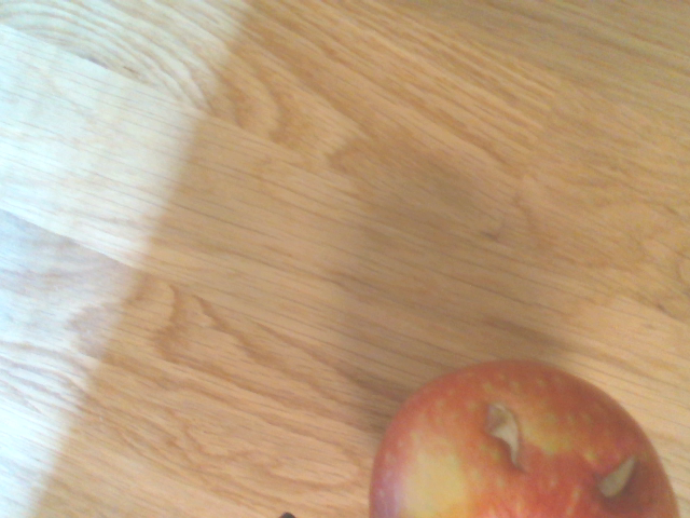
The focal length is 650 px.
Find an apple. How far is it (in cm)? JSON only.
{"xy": [524, 448], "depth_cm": 13.8}
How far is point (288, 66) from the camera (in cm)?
19.8
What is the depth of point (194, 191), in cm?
19.9
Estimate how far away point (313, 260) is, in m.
0.20
